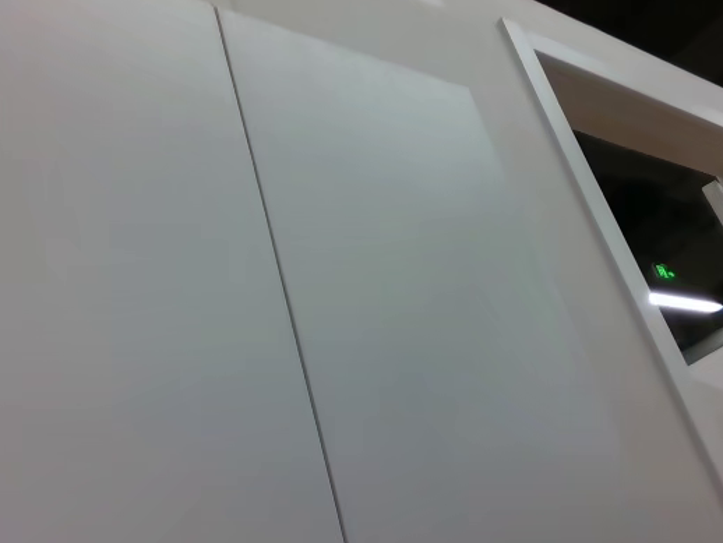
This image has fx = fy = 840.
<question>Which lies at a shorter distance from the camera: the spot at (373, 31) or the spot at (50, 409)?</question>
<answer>the spot at (50, 409)</answer>
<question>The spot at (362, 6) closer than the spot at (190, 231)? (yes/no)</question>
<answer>no</answer>
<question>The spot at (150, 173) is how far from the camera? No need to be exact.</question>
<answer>74 centimeters</answer>
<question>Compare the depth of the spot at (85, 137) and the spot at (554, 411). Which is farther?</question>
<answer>the spot at (554, 411)</answer>
